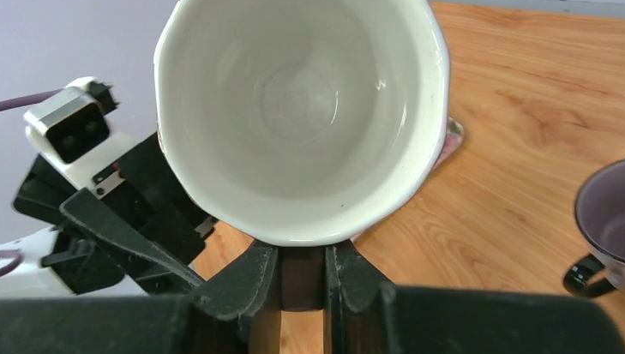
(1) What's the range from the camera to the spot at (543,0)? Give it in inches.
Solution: 20.9
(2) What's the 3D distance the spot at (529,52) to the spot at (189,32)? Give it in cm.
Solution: 52.7
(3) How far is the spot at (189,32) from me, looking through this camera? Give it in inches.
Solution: 4.1
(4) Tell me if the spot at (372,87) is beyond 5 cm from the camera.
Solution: Yes.
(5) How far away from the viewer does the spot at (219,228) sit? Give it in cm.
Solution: 77.8
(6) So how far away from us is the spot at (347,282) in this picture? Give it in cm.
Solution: 8.3
